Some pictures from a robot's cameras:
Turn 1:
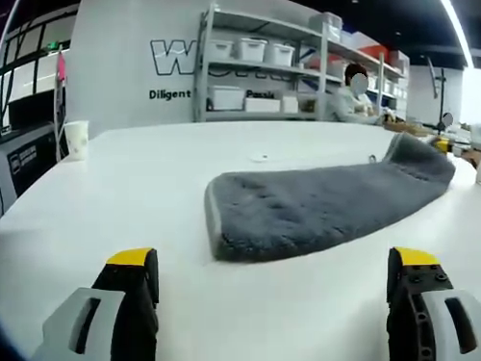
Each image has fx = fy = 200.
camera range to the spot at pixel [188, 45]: 82.0 inches.
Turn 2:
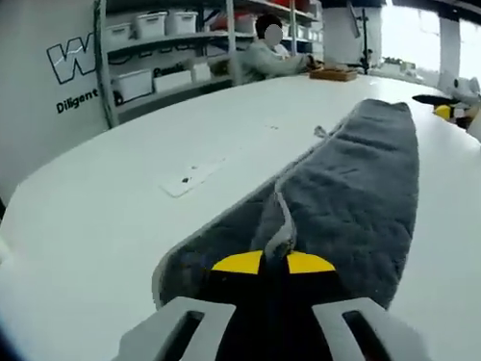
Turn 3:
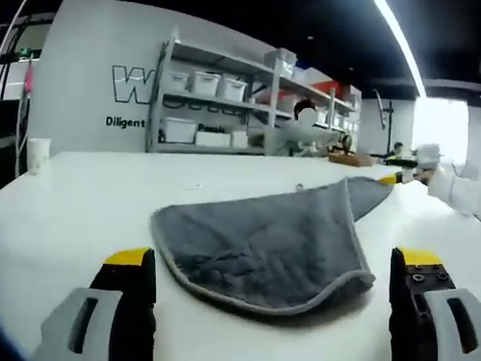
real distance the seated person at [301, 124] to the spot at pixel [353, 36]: 92.3 inches.
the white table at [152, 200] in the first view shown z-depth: 9.1 inches.
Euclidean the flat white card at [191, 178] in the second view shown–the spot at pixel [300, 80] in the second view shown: 43.2 inches.
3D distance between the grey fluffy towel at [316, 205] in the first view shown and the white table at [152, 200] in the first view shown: 7.4 inches.
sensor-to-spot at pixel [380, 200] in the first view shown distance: 8.4 inches.
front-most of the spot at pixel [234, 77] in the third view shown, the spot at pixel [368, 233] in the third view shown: The spot at pixel [368, 233] in the third view shown.
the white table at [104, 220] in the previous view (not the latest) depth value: 9.0 inches.
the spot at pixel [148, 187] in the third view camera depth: 15.7 inches.
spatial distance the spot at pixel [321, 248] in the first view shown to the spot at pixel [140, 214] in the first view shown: 7.1 inches.
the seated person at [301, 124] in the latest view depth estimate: 71.2 inches.
